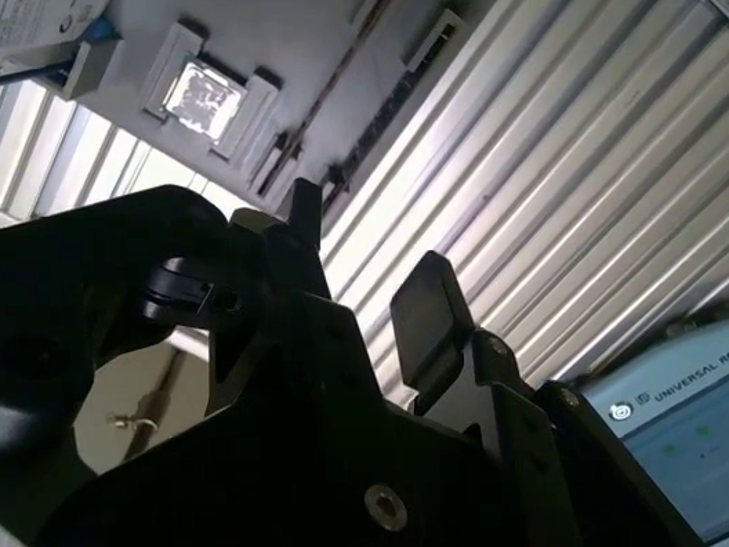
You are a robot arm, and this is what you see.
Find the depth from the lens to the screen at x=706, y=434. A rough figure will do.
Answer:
Approx. 41 cm
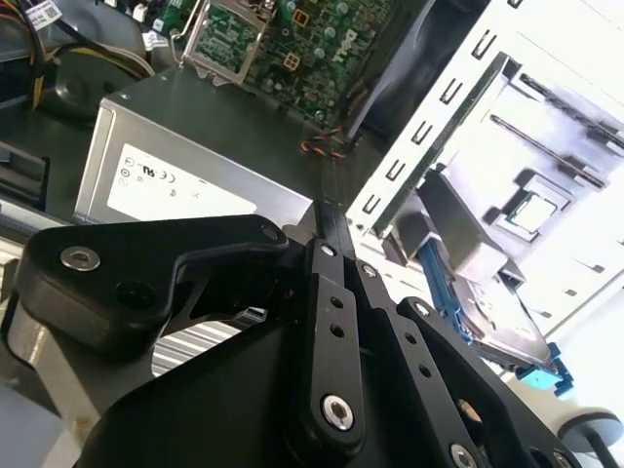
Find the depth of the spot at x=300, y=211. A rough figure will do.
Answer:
Approx. 23 cm
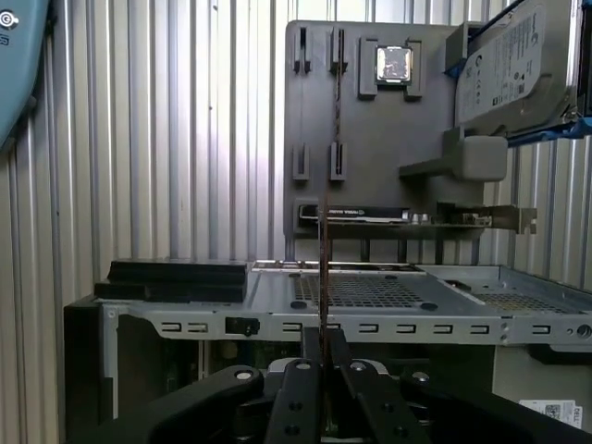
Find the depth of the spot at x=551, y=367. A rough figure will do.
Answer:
Approx. 23 cm
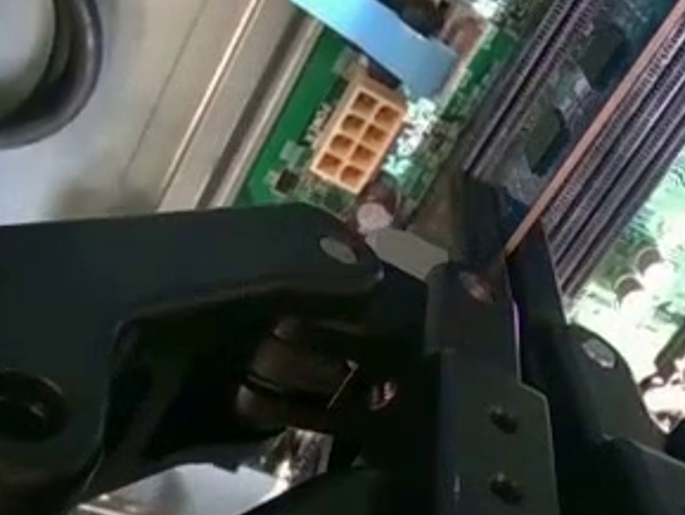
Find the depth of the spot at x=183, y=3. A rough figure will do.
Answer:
Approx. 18 cm
